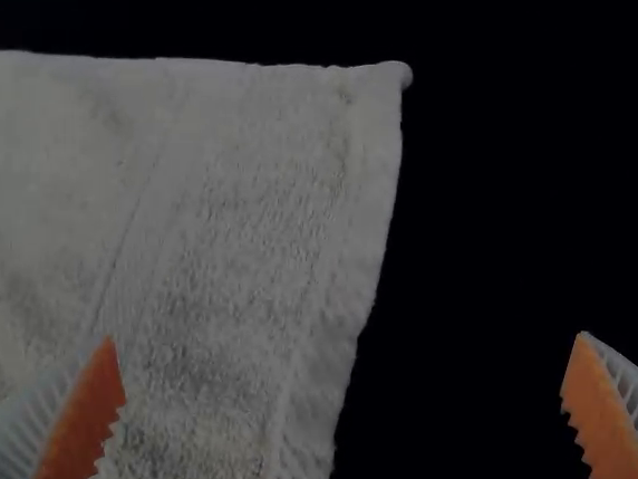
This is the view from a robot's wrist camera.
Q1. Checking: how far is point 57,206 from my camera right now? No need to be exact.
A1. 21 centimetres

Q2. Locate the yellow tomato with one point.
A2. no yellow tomato in this image

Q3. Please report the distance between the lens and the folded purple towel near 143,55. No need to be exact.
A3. no folded purple towel in view

